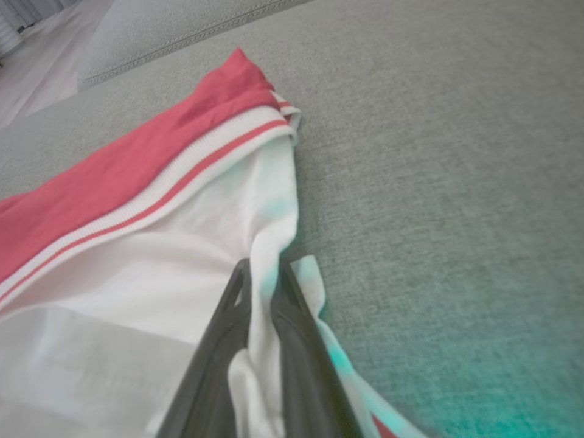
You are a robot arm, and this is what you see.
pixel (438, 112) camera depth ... 5 in
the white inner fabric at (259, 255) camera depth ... 4 in
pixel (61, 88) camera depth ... 56 in
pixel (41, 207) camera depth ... 5 in
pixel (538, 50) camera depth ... 5 in
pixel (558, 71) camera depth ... 5 in
